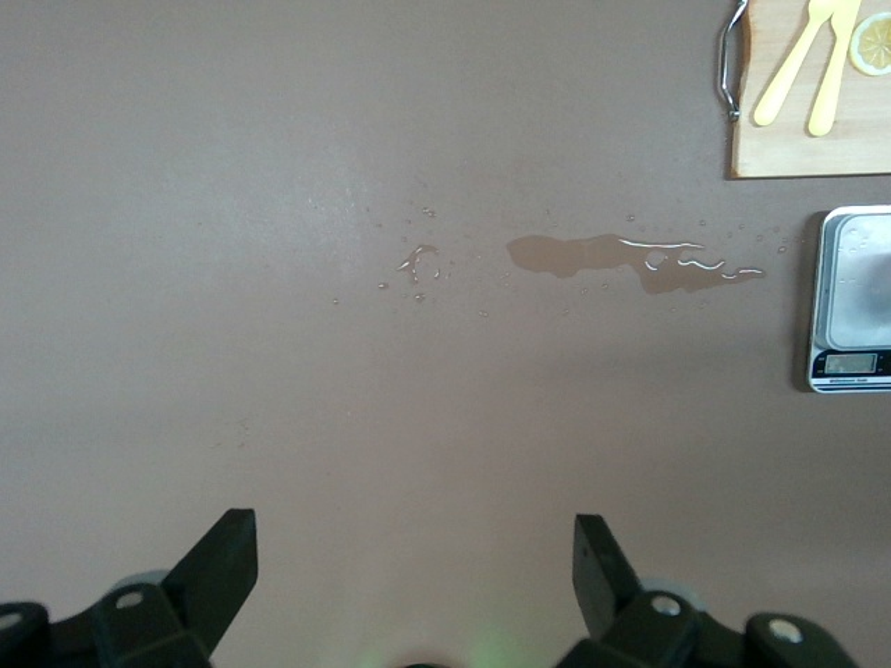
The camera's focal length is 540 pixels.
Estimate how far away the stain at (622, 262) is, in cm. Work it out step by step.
Physical span ≈ 28.3 cm
Edges: (508, 250), (760, 277)
Span in the image = √((760 − 508)² + (277 − 250)²) = 253 px
Distance = focal length × physical span / span in the image = 540 × 28.3 / 253 = 60.4 cm
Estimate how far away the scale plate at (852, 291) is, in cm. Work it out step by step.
Physical span ≈ 20.2 cm
Edges: (849, 206), (849, 390)
Span in the image = 390 − 206 = 184 px
Distance = focal length × physical span / span in the image = 540 × 20.2 / 184 = 59.3 cm
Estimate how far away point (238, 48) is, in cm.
56.2
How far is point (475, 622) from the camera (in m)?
0.69
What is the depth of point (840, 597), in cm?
67.2
